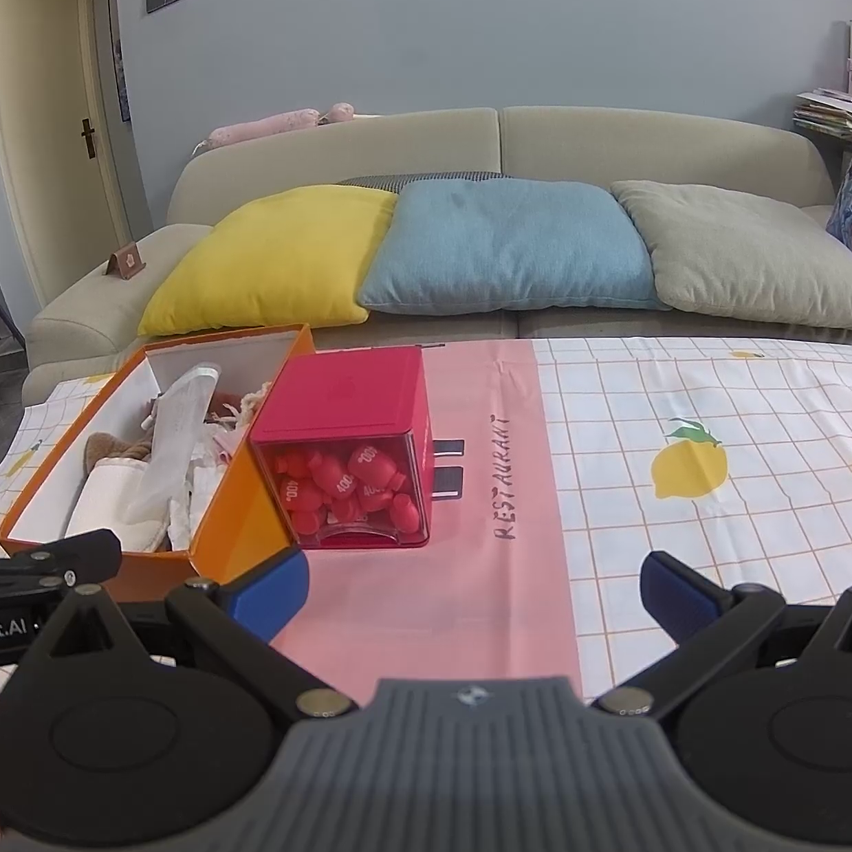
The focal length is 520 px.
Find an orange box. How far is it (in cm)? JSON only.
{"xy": [241, 528], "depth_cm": 31.8}
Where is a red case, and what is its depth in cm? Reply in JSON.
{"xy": [340, 417], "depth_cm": 35.0}
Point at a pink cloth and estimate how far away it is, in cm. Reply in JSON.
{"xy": [478, 603], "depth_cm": 35.7}
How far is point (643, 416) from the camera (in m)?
0.516
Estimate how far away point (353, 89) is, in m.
1.218
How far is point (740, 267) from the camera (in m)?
0.622
